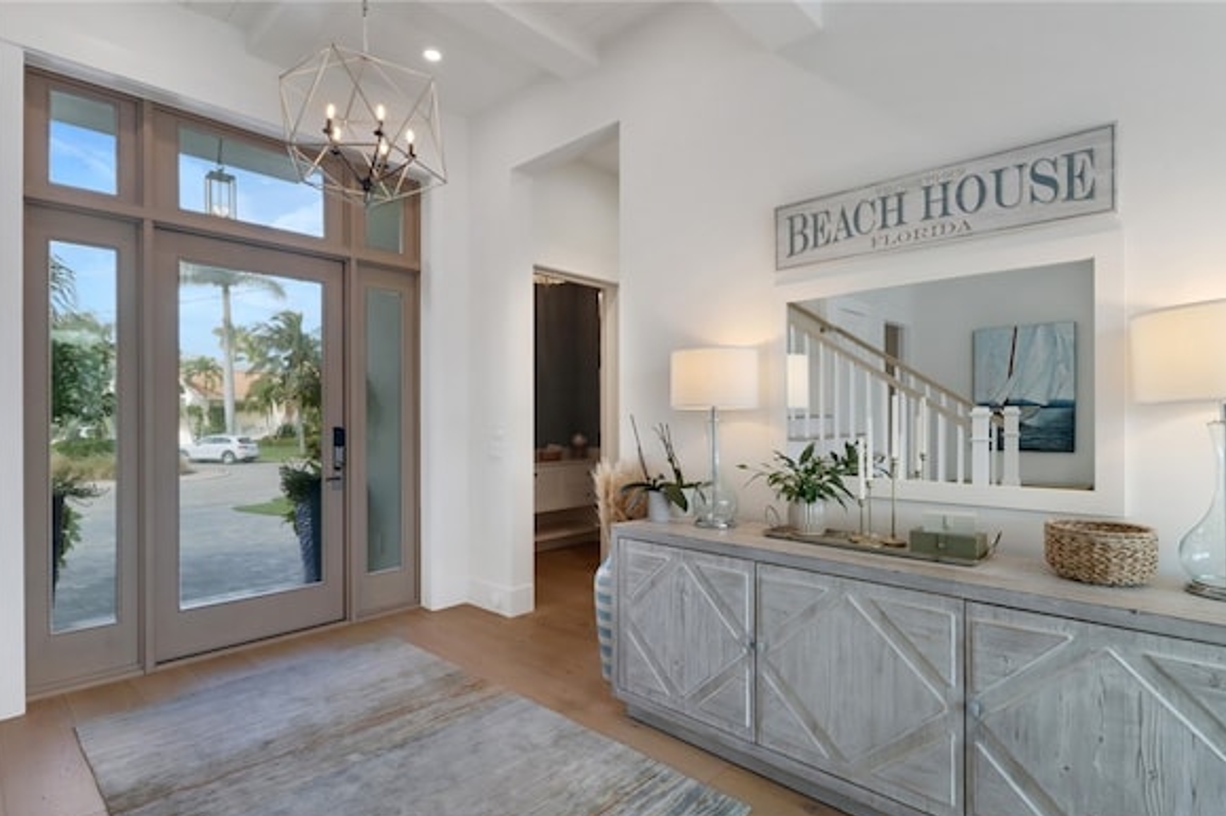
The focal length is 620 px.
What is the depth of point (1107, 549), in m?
1.76
